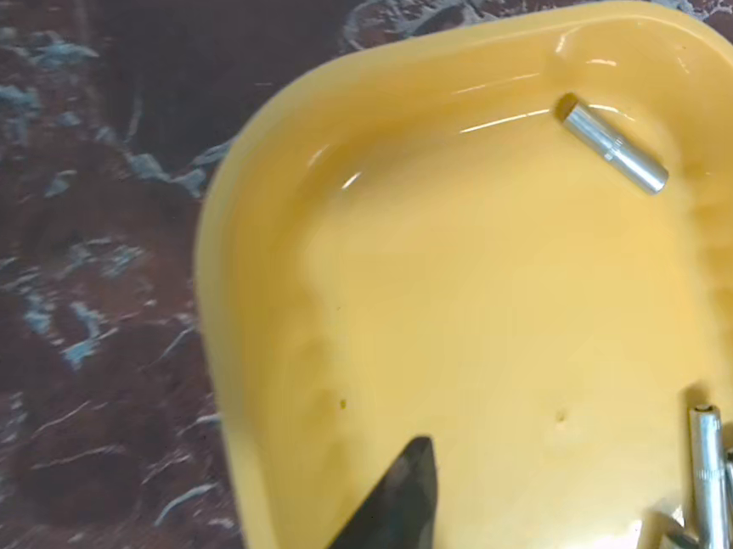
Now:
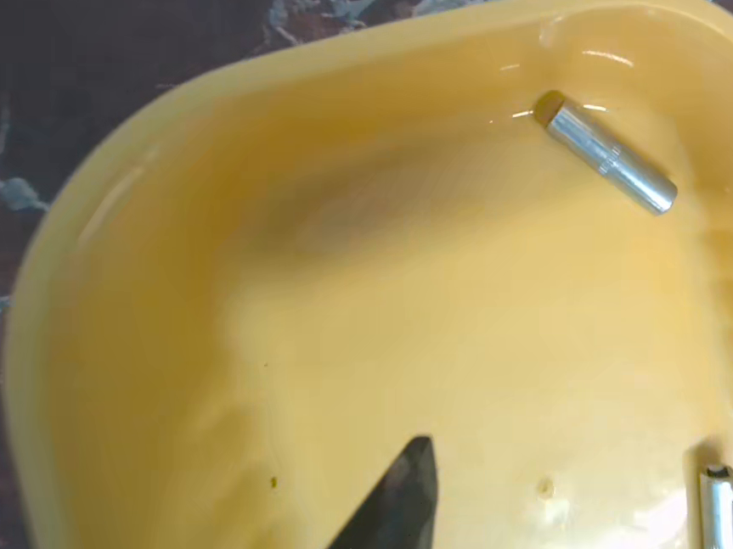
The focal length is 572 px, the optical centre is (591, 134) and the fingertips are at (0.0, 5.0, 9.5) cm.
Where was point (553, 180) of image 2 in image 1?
[569, 162]
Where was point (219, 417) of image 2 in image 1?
[303, 346]
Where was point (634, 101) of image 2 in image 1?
[633, 101]
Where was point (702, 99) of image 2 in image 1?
[688, 100]
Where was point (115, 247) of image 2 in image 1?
[244, 207]
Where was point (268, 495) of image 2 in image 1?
[339, 414]
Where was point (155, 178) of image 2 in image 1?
[270, 152]
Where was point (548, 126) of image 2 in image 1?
[564, 120]
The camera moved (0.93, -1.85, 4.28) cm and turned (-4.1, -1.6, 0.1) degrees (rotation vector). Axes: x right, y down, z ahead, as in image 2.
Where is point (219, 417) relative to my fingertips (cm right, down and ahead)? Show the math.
In image 1: (303, 346)
Lens distortion: small
With the camera's turn undone = (303, 346) rotated by (4.1, 1.6, -0.1) degrees = (329, 299)
Disparity in y = 299 - 417 = -118 px
Pixels from centre = 299 - 134 = 165 px
Depth = (focal length * move down - pixels from centre * move ahead) / disparity = (572 * (-1.85) - 165 * 4.28) / (-118) = (-1058.2 - 706.2) / (-118) = -1764.4 / (-118) = 15.0 cm
Right of the camera ≈ -9.8 cm
Down from the camera ≈ 7.0 cm
From the fingertips = (right, down, depth) - fingertips = (-9.8, 7.0, 15.0) - (0.0, 5.0, 9.5) = (-9.8, 2.0, 5.5) cm
Would the fingertips close on that exact spot? no
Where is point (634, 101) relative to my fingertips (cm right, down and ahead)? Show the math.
In image 1: (633, 101)
Lens distortion: small
With the camera's turn undone = (633, 101) rotated by (4.1, 1.6, -0.1) degrees = (649, 59)
Disparity in y = 59 - 101 = -42 px
Pixels from centre = 59 - 134 = -75 px
Depth = (focal length * move down - pixels from centre * move ahead) / disparity = (572 * (-1.85) - (-75) * 4.28) / (-42) = (-1058.2 - (-321)) / (-42) = -737.2 / (-42) = 17.6 cm
Right of the camera = (x - centre x) * depth / focal length = (634 - 591) * 17.6 / 572 = 1.3 cm
Down from the camera = (y - centre y) * depth / focal length = (101 - 134) * 17.6 / 572 = -1.0 cm
From the fingertips = (right, down, depth) - fingertips = (1.3, -1.0, 17.6) - (0.0, 5.0, 9.5) = (1.3, -6.0, 8.1) cm
Would the fingertips close on that exact spot? no
